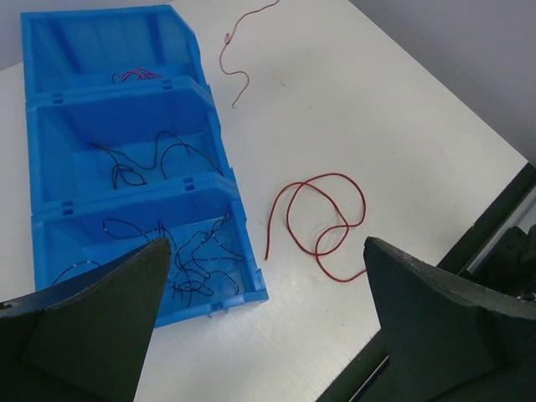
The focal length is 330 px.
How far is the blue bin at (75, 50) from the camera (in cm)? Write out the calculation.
Actual span ≈ 24.6 cm
Opposite edges: (24, 56), (197, 44)
Span in the image = sqrt((197 - 24)^2 + (56 - 44)^2) = 173 px
Depth = focal length * actual span / span in the image = 330 * 24.6 / 173 = 46.9 cm
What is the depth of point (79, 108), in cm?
42.1
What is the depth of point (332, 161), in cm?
56.9
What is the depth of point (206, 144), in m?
0.535
